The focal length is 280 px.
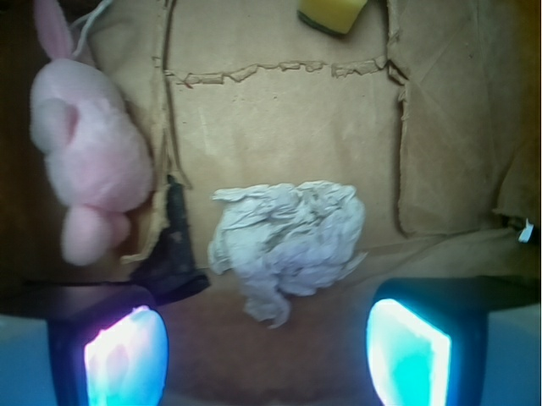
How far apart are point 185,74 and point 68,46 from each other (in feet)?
0.160

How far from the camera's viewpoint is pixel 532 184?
0.113 metres

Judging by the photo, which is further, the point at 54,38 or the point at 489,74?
the point at 489,74

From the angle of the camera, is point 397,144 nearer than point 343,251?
No

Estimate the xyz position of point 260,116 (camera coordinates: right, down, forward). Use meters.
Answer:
(0.001, -0.043, 0.131)

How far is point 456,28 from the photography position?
0.123 m

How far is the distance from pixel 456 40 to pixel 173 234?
0.166 m

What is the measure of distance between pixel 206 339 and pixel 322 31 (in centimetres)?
15.9

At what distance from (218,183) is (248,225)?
0.036 meters

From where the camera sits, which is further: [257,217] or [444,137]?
[444,137]

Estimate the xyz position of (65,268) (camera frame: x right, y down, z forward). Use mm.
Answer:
(-102, 33, 142)

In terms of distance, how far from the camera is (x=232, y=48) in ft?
0.419

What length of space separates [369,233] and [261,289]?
0.065m

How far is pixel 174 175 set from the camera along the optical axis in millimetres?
128

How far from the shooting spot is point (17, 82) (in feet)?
0.430

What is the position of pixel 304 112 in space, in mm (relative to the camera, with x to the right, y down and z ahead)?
(22, -44, 131)

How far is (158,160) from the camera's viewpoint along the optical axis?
0.122m

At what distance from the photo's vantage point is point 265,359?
137 mm

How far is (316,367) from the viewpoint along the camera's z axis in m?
0.134

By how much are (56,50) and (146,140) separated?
5.1 cm

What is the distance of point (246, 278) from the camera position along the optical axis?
0.349 feet
